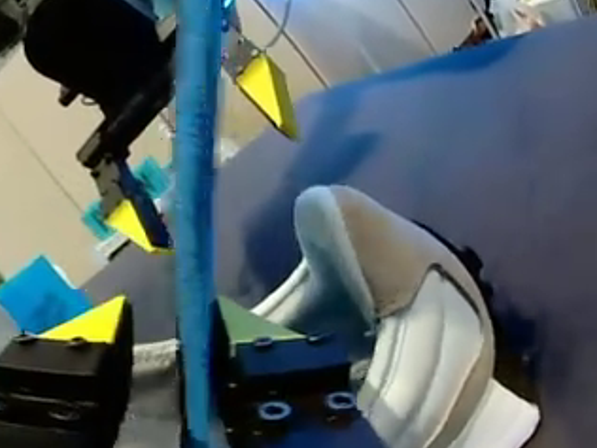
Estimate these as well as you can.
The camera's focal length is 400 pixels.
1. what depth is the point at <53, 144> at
approximately 199.6 centimetres
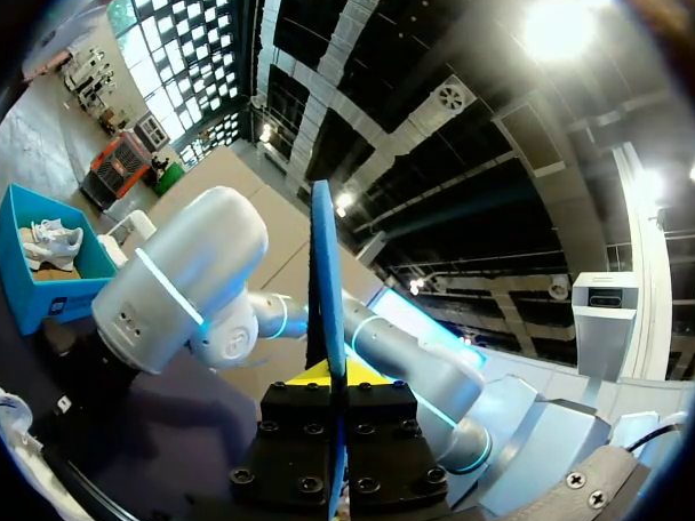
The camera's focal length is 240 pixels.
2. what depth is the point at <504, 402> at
approximately 39.9 centimetres
